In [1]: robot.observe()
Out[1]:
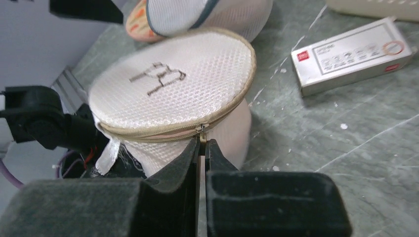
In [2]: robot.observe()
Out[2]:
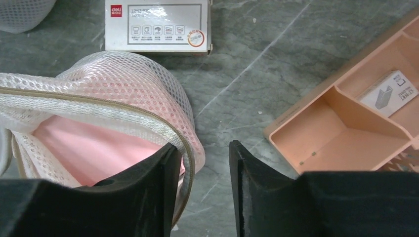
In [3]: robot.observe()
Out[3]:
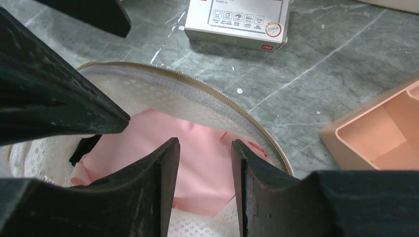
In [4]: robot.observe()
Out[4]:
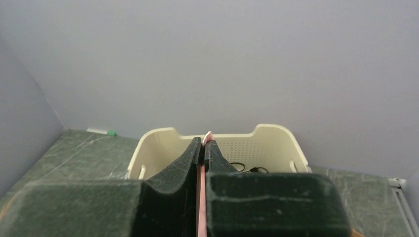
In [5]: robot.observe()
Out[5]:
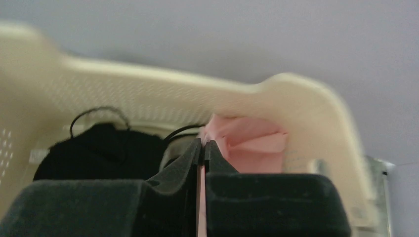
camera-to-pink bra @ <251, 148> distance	11.3 inches
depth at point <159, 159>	11.3 inches
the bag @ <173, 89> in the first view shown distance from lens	6.9 inches
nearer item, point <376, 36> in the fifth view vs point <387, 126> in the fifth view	Point <376, 36> in the fifth view
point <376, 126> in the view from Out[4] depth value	21.0 inches
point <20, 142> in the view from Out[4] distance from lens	27.1 inches
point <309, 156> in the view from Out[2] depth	10.0 inches
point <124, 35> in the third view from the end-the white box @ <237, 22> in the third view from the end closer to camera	Point <124, 35> in the third view from the end
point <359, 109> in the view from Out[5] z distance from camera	13.5 inches
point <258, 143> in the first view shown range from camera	11.4 inches
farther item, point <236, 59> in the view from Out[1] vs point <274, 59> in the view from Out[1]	Point <274, 59> in the view from Out[1]
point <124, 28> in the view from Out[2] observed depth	8.9 inches
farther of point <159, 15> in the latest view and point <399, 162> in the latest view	Point <399, 162> in the latest view
